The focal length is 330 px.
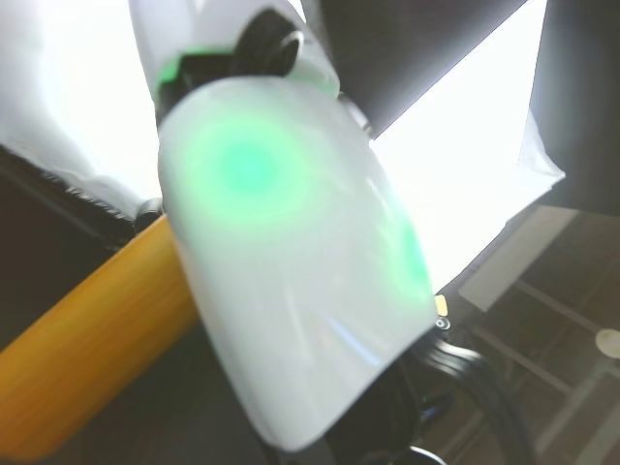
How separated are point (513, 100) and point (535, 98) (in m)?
0.092

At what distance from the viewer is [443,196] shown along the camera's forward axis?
54.6cm

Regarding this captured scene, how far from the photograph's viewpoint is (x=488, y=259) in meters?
1.824

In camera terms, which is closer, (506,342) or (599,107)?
(599,107)

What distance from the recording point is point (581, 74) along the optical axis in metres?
0.488

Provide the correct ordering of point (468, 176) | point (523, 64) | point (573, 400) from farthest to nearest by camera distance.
point (573, 400), point (468, 176), point (523, 64)

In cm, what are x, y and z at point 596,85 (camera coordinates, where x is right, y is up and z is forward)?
(44.7, 28.5, 50.8)

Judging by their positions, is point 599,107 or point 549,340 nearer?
point 599,107

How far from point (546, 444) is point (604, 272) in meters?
1.036

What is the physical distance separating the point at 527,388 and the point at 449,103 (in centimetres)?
194.1

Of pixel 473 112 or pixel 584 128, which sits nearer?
pixel 473 112

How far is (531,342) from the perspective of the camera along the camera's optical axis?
1.857 meters

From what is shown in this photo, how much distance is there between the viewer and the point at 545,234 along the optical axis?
5.983 ft

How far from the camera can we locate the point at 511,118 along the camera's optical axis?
0.508 meters

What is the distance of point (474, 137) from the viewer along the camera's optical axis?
19.26 inches

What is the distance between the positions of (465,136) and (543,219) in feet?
5.673

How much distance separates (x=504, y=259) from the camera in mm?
1822

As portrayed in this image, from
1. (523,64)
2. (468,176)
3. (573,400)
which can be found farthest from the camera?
(573,400)

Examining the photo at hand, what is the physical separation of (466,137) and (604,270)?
1.991 meters

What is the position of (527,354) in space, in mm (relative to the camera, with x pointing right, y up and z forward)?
(1213, -557, 1859)

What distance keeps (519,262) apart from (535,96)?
152.8cm

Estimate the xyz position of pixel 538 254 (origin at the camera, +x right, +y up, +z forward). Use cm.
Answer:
(124.1, 3.4, 181.1)

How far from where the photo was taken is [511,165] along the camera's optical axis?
0.595 meters
